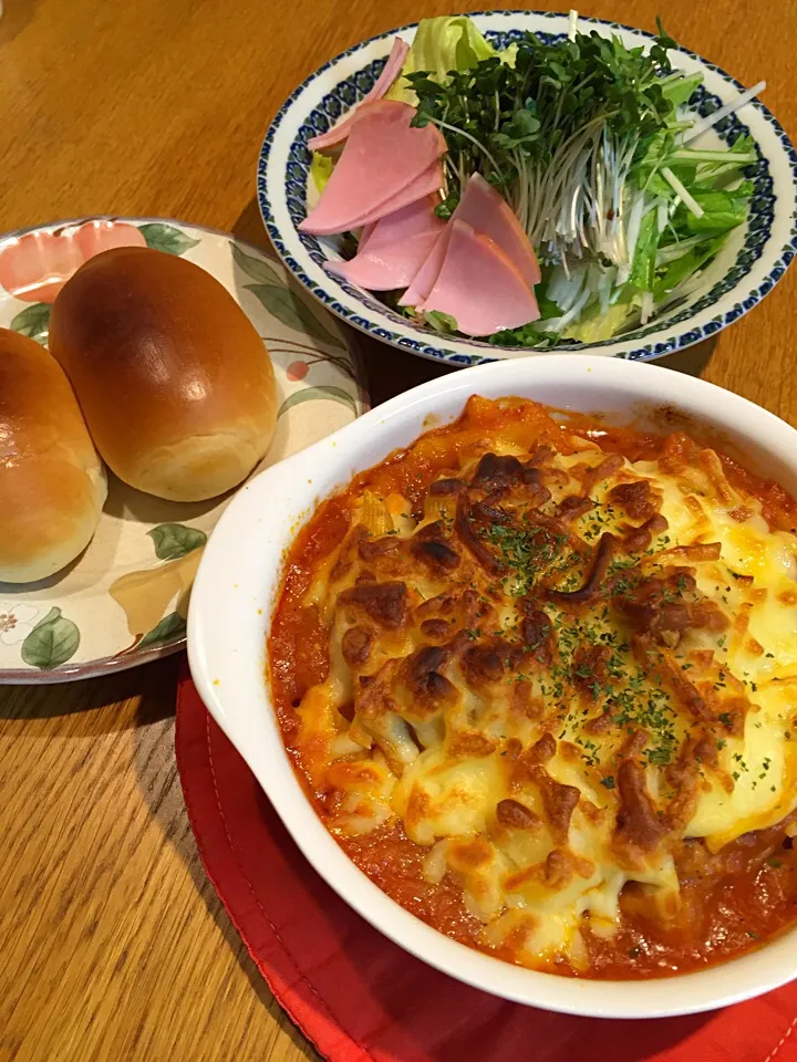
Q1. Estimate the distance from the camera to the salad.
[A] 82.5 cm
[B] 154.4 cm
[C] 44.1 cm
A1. [C]

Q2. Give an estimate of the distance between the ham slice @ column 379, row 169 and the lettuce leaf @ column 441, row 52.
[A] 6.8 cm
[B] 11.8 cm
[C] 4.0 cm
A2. [A]

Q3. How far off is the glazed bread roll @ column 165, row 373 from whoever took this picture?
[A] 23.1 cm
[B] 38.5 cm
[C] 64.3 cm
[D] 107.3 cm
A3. [B]

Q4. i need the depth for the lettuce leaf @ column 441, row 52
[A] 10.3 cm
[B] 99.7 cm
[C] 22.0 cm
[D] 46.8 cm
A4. [D]

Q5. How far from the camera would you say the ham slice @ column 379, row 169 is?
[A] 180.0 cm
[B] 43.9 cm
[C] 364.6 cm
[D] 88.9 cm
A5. [B]

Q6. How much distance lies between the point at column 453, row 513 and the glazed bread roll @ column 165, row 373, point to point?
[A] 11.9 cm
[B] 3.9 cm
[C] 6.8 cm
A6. [A]

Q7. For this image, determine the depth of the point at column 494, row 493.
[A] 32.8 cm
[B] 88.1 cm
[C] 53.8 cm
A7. [A]

